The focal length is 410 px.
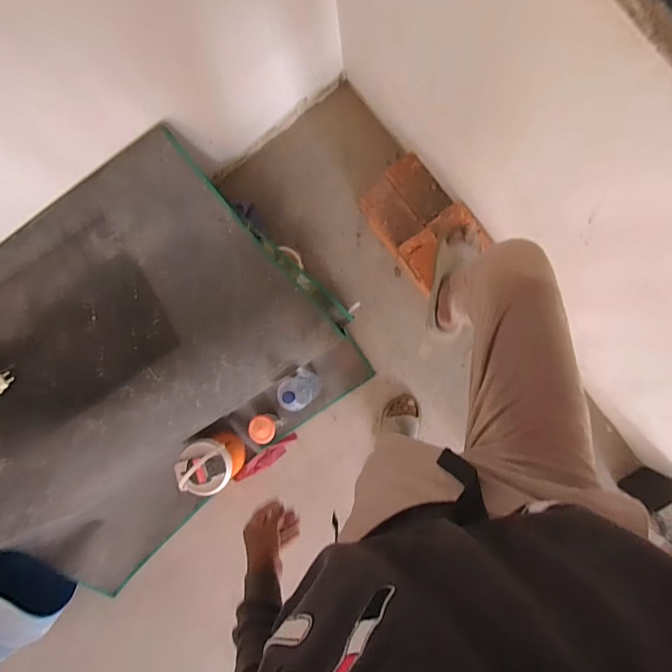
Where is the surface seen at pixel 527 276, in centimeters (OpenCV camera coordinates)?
(24.1, -7.5, 51.3)

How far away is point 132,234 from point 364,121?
72.6 centimetres

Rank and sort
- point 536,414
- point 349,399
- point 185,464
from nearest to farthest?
1. point 536,414
2. point 185,464
3. point 349,399

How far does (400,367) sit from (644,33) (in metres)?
0.96

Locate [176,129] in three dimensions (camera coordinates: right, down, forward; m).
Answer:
(-0.400, -0.516, 1.020)

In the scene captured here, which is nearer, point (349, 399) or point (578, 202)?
point (578, 202)

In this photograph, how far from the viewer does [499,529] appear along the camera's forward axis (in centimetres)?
34.5

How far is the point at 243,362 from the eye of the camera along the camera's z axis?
3.447 ft

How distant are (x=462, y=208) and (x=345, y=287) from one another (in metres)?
0.40

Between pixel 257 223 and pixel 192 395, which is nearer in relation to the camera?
pixel 192 395

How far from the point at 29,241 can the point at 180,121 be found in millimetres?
457

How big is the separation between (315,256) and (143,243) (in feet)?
1.58

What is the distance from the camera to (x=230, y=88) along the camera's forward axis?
1004 millimetres

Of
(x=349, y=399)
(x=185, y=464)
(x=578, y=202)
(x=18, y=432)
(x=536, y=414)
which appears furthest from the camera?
(x=349, y=399)

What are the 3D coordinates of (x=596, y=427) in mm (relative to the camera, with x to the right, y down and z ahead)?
(741, 261, 1158)

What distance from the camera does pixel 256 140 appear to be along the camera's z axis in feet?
3.93

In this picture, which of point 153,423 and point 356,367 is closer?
point 153,423

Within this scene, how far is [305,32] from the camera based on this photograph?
3.207 feet

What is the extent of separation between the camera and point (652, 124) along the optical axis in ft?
1.57

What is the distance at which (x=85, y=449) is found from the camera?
1008 millimetres

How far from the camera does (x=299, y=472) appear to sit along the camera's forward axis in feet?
4.29

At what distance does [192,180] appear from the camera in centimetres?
100.1

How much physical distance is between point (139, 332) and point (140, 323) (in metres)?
0.02
